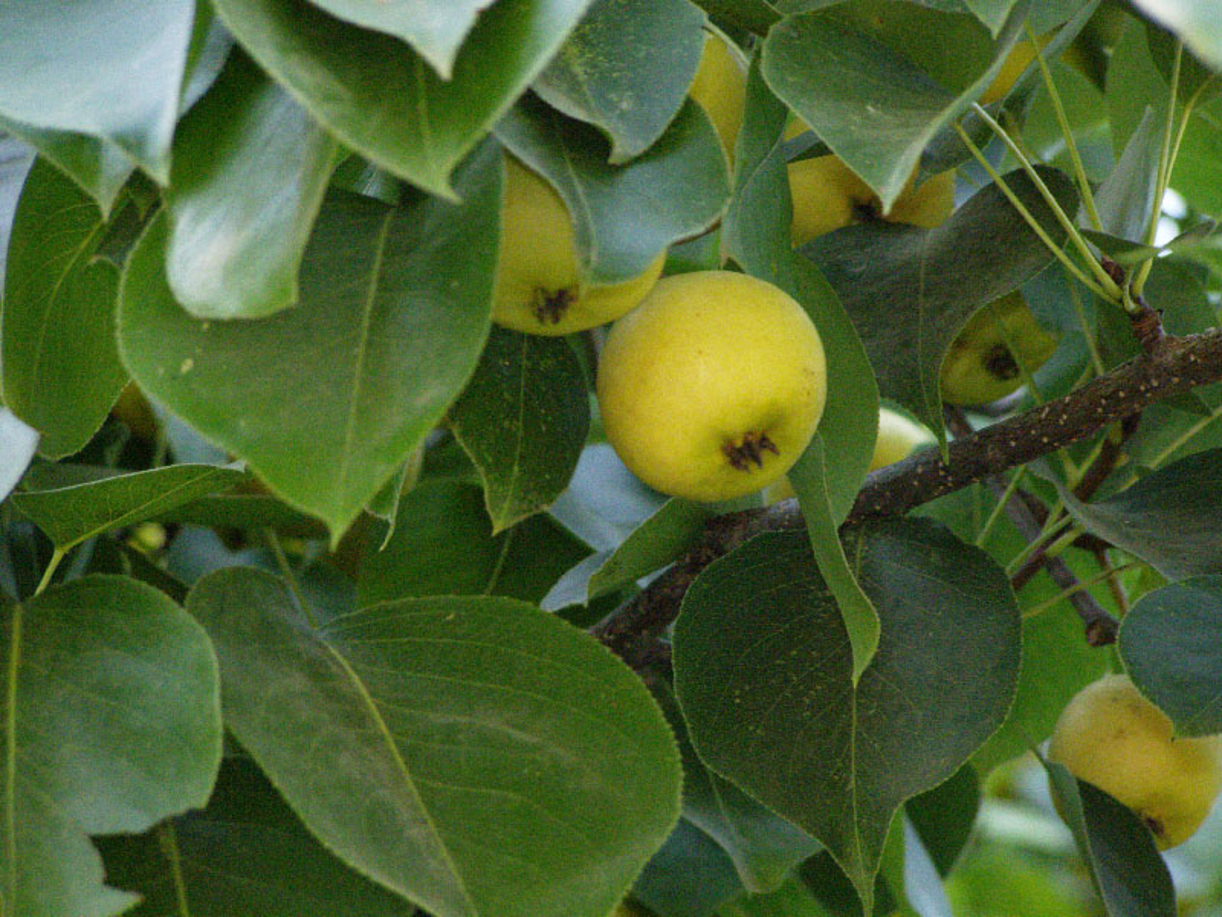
(1) The ripe yellow pear seen at (711, 384) and the small green pear seen at (995, 352): distance, in cm?
Solution: Roughly 14.3 centimetres.
(2) will need to grip the ripe yellow pear seen at (711, 384), how wide is it
I need it in cm.
Solution: Roughly 4.5 centimetres.
(3) Estimate the distance from the camera to the small green pear seen at (995, 352). I need it in cm.
Solution: Roughly 50.3 centimetres.
(4) what is distance of the green leaf seen at (805, 286) to the camera
I need it in cm.
Solution: Roughly 39.8 centimetres.
